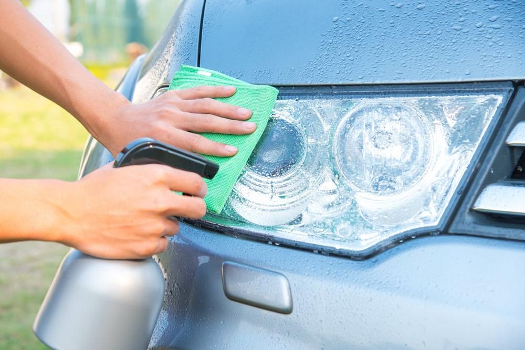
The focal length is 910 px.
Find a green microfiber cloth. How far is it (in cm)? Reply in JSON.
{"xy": [242, 142], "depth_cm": 111.7}
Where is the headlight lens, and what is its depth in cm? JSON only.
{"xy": [359, 165], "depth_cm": 106.4}
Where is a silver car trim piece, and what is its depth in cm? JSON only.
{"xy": [256, 287], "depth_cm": 102.0}
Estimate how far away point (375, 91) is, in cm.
107.7
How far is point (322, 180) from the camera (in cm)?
107.4
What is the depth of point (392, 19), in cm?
108.8
